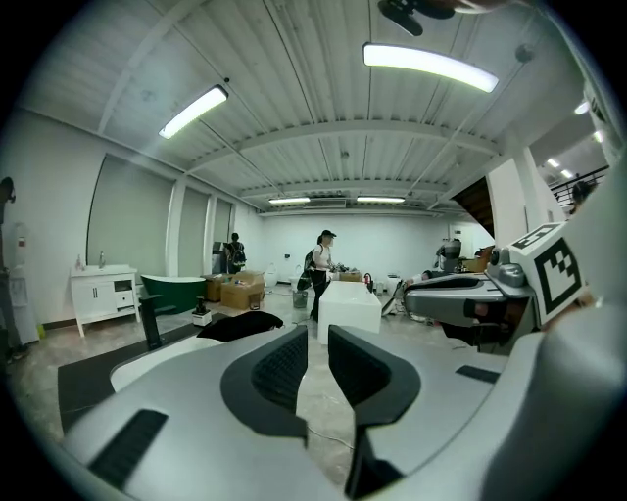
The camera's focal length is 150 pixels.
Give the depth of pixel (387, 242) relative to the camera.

around 448.0 cm

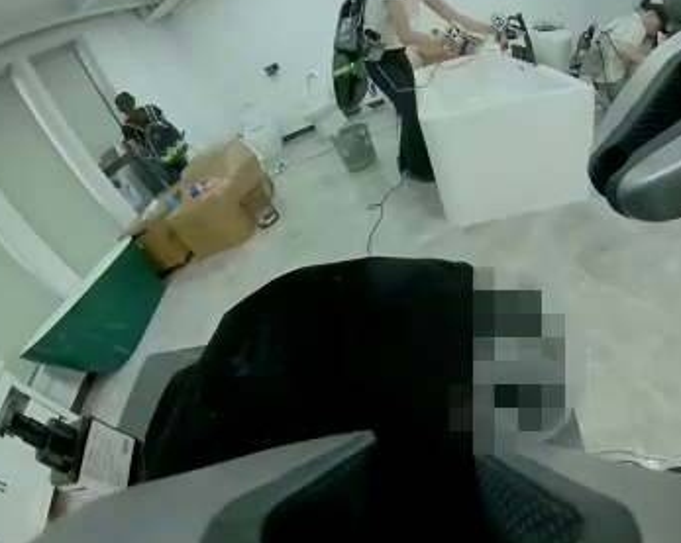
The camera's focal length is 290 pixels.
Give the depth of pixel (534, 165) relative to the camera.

around 113.3 cm

